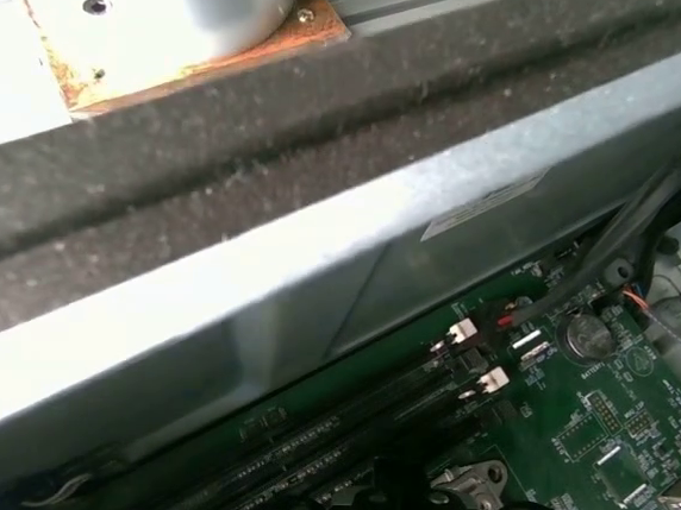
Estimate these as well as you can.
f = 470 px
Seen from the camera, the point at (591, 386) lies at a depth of 19.4 cm.
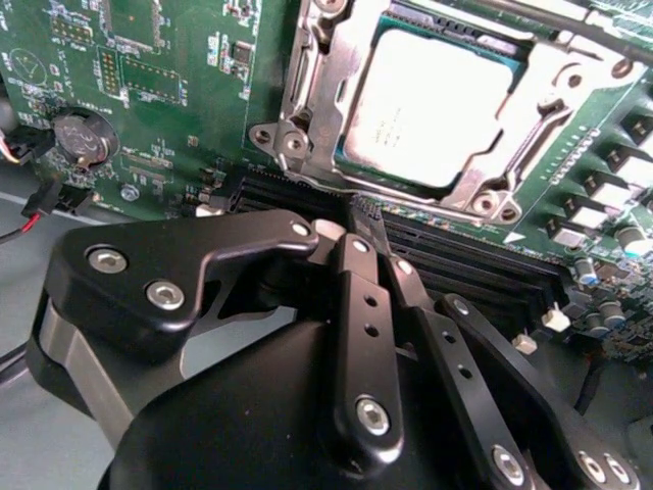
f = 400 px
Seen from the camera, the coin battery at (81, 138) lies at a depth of 14.9 cm.
